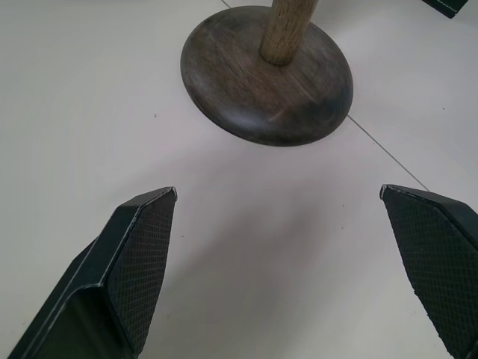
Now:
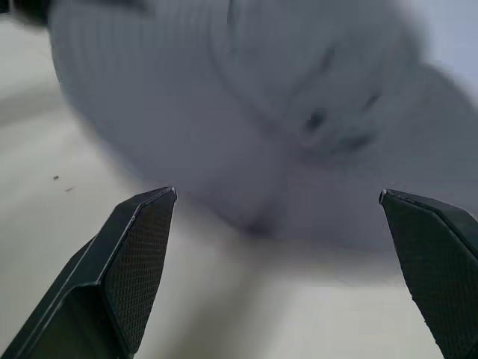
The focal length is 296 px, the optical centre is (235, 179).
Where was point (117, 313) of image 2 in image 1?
on the gripper
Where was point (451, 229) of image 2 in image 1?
on the gripper
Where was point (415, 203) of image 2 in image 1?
on the gripper
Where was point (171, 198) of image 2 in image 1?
on the gripper
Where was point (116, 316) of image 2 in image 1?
on the gripper
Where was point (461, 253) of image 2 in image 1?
on the gripper
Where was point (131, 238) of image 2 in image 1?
on the gripper
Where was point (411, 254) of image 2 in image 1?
on the gripper
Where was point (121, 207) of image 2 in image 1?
on the gripper
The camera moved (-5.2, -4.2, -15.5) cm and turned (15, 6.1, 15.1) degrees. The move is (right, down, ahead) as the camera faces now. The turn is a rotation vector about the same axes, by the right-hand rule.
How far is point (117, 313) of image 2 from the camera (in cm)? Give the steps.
Match in image 1: it moves with the camera, so can't triangulate
Estimated depth ≈ 6.2 cm
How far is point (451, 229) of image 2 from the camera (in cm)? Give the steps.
Match in image 1: it moves with the camera, so can't triangulate
Estimated depth ≈ 6.9 cm
